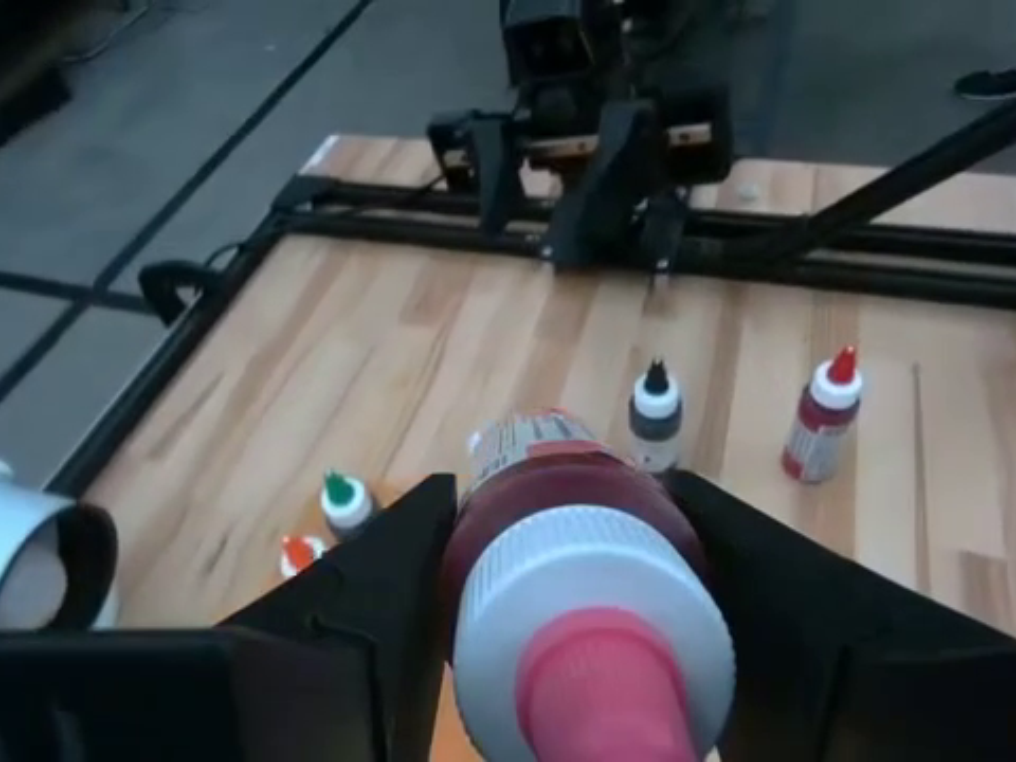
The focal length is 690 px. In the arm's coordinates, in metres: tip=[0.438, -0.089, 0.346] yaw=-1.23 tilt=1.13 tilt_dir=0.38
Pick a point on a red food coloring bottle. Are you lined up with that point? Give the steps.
Red food coloring bottle: pixel (568, 555)
Going straight down, the gripper lands at: (567, 507)
Error right in the picture ≈ 0.000 m
Error up in the picture ≈ -0.028 m
Picture right, in the arm's axes = (cos(yaw), sin(yaw)) = (cos(-1.23), sin(-1.23)) = (0.334, -0.942)
Picture up, in the arm's axes = (-sin(yaw), cos(yaw)) = (0.942, 0.334)
Move = error right × picture right + error up × picture up = 0.000 × (0.334, -0.942) + (-0.028) × (0.942, 0.334) = (-0.026, -0.009) m
Goal = tip + move = (0.438, -0.089) + (-0.026, -0.009) = (0.412, -0.098) m
Length of the move = √((-0.026)² + (-0.009)²) = 0.028 m
Lined up (within 0.02 m)? 0.028 ≥ 0.02, so no
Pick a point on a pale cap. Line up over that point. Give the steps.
Pale cap: pixel (589, 638)
Going straight down, the gripper lands at: (567, 507)
Error right in the picture ≈ 0.001 m
Error up in the picture ≈ -0.035 m
Picture right, in the arm's axes = (cos(yaw), sin(yaw)) = (cos(-1.23), sin(-1.23)) = (0.334, -0.942)
Picture up, in the arm's axes = (-sin(yaw), cos(yaw)) = (0.942, 0.334)
Move = error right × picture right + error up × picture up = 0.001 × (0.334, -0.942) + (-0.035) × (0.942, 0.334) = (-0.033, -0.013) m
Goal = tip + move = (0.438, -0.089) + (-0.033, -0.013) = (0.405, -0.102) m
Length of the move = √((-0.033)² + (-0.013)²) = 0.035 m
Lined up already (within 0.02 m)? 0.035 ≥ 0.02, so no
